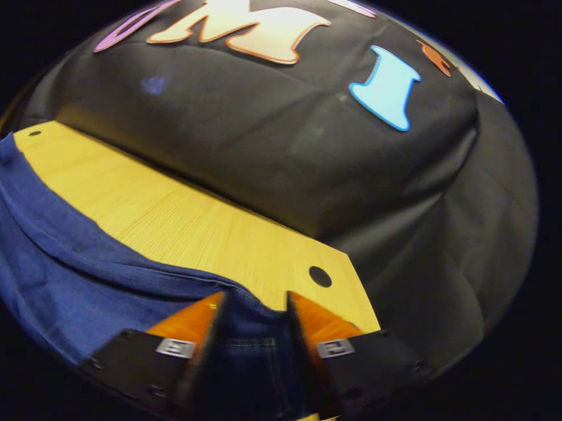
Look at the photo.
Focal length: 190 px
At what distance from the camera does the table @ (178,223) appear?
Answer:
about 0.242 meters
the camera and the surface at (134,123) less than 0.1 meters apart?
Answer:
nope
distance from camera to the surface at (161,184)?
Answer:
about 0.290 meters
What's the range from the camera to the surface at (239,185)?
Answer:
about 0.356 meters
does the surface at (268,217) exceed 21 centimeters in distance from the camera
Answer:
yep
